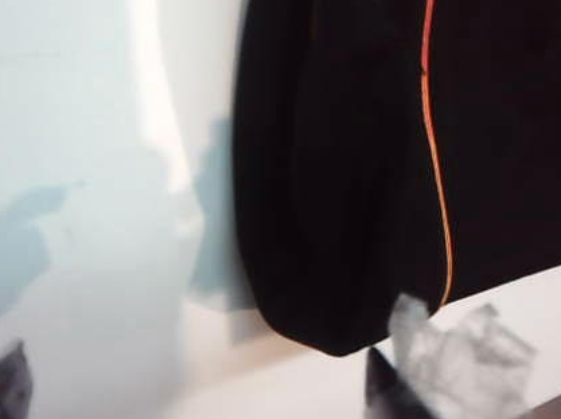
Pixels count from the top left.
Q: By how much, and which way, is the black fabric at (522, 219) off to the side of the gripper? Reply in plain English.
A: The sideways correction needed to align the end effector with the black fabric at (522, 219) is 107 millimeters to the right.
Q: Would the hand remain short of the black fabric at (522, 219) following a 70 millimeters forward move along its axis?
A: yes
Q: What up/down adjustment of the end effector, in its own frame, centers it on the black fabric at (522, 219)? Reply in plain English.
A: The gripper's vertical error to the black fabric at (522, 219), expressed in its own frame, is 61 millimeters down.
